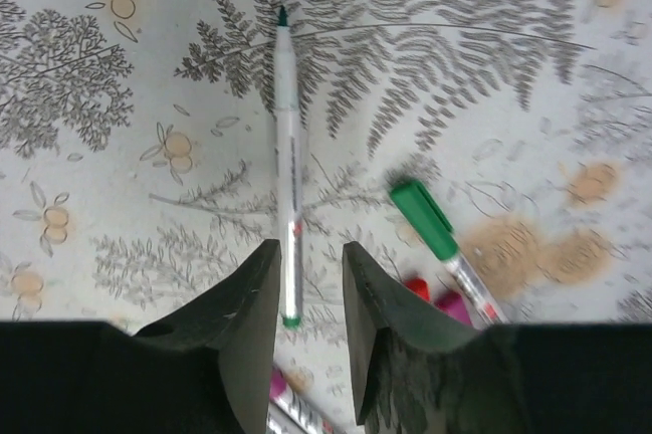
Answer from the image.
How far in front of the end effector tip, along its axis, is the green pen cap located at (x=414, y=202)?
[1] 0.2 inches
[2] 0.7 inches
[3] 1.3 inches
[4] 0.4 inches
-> 3
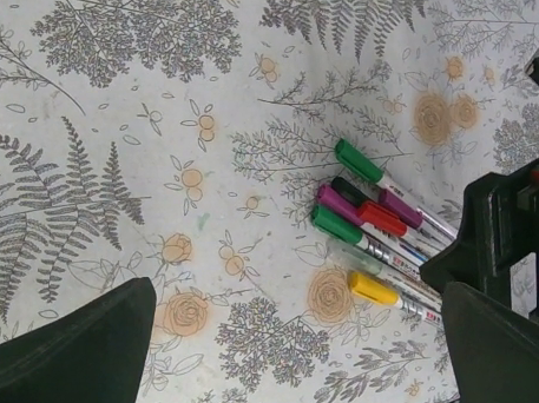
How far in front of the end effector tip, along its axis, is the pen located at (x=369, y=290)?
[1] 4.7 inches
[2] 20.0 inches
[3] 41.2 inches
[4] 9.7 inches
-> 1
